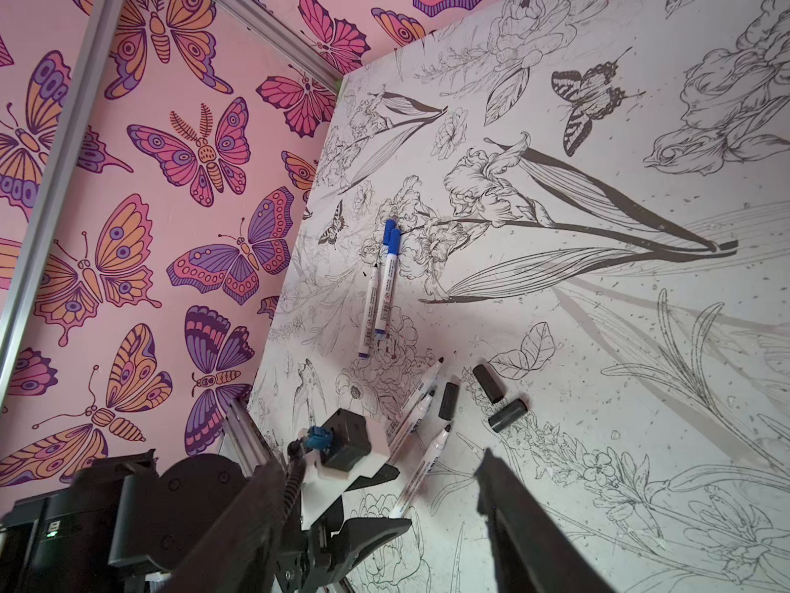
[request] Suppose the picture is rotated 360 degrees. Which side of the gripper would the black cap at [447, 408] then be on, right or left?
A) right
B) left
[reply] A) right
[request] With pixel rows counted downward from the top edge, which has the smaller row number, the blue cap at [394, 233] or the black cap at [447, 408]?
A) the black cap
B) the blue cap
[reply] B) the blue cap
